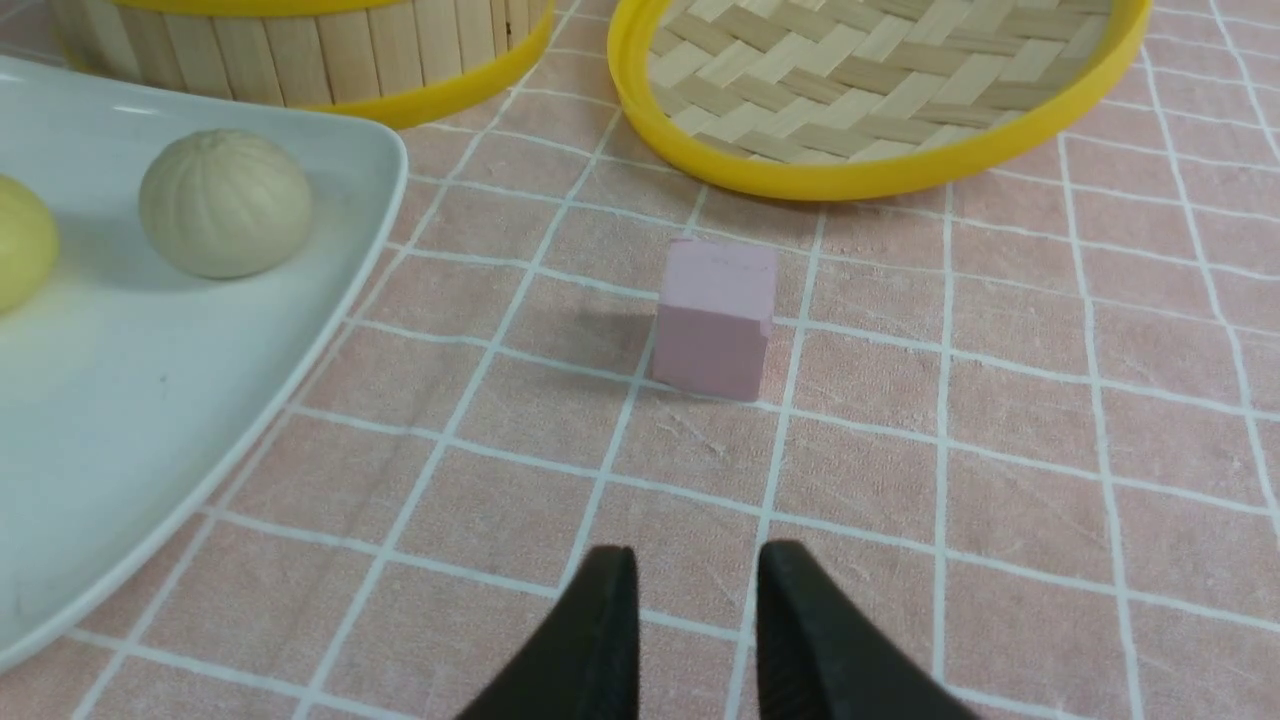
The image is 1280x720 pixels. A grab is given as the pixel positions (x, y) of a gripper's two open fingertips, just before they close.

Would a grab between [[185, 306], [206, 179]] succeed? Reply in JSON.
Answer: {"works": true}

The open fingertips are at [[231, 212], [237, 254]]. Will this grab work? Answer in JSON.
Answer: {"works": false, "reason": "too_narrow"}

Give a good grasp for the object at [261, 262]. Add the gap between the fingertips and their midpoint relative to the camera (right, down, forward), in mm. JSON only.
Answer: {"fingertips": [[95, 252], [370, 213]], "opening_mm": 86, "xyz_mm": [-140, -48, 303]}

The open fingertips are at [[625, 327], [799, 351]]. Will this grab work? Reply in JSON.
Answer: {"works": true}

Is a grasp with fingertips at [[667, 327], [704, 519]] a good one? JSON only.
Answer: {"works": false, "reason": "finger_hits_object"}

